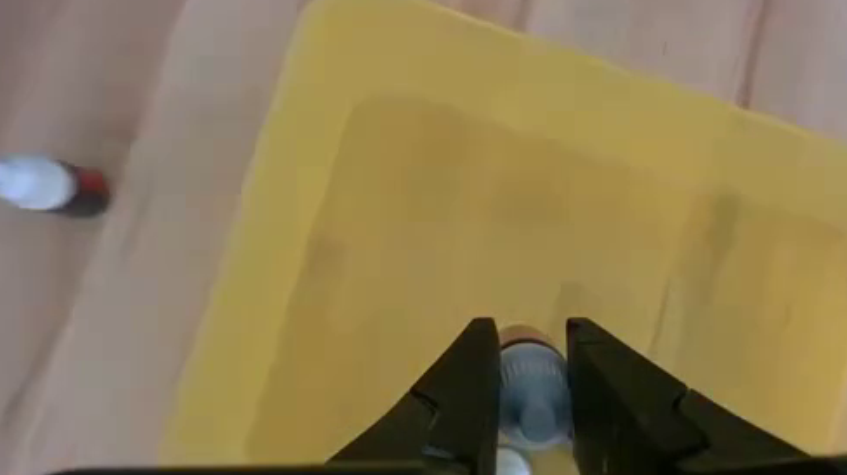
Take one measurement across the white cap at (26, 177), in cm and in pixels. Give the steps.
Real size ≈ 1.7 cm
Edges: (26, 156), (26, 208)
Apparent size = 208 − 156 = 52 px
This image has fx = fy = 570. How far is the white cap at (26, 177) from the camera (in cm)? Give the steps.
Depth = focal length × real size ÷ apparent size = 570 × 1.7 ÷ 52 = 18.6 cm
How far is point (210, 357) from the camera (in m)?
0.215
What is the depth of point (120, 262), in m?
0.213
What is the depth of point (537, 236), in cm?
23.2
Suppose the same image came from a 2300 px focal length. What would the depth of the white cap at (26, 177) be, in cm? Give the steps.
Depth = focal length × real size ÷ apparent size = 2300 × 1.7 ÷ 52 = 75.2 cm
